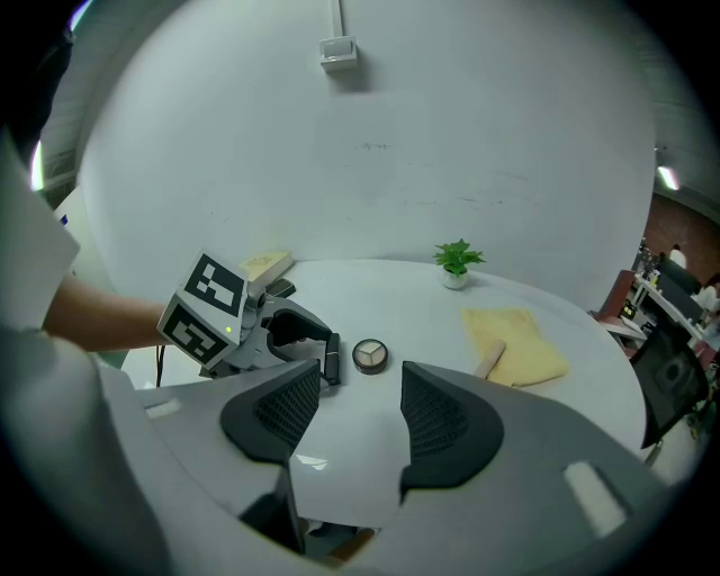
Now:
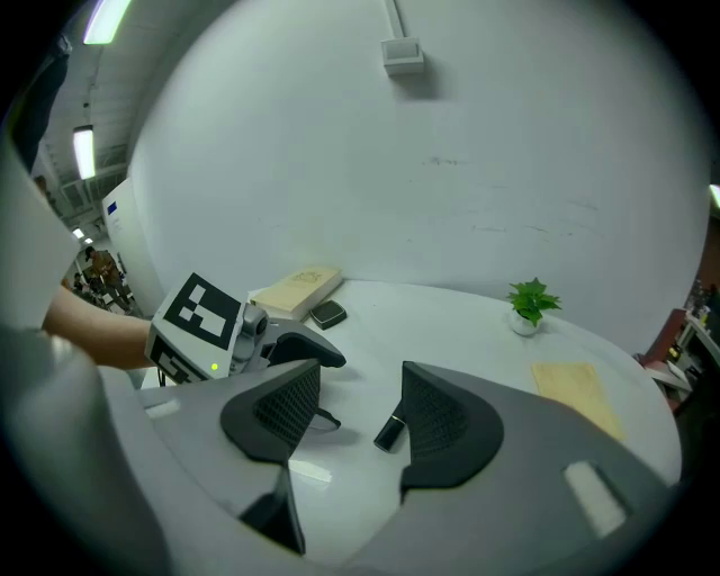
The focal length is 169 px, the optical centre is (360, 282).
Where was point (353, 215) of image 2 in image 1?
[298, 200]
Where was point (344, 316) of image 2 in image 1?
[293, 290]
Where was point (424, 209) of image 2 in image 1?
[360, 190]
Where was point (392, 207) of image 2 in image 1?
[331, 190]
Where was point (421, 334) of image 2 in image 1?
[361, 296]
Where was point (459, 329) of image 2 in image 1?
[395, 289]
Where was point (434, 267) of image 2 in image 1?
[375, 241]
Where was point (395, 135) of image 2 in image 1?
[331, 126]
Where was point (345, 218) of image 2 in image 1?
[291, 204]
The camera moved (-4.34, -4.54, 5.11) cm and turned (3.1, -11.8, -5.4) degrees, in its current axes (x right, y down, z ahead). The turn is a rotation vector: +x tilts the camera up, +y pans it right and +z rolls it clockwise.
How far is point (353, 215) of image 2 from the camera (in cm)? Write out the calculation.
In image 1: (298, 200)
Lens distortion: too large to triangulate
Estimated depth ~ 43.5 cm
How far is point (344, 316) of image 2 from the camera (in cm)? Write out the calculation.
In image 1: (293, 290)
Lens distortion: small
Corrected for the turn = (293, 290) rotated by (-3.1, 11.8, 5.4) degrees = (330, 294)
Disparity in y = 294 - 316 = -22 px
Pixels from centre = 294 - 282 = 12 px
Depth = (focal length * move down - pixels from centre * move ahead) / disparity = (169 * (-4.54) - 12 * 5.11) / (-22) = (-767.26 - 61.32) / (-22) = -828.58 / (-22) = 37.7 cm
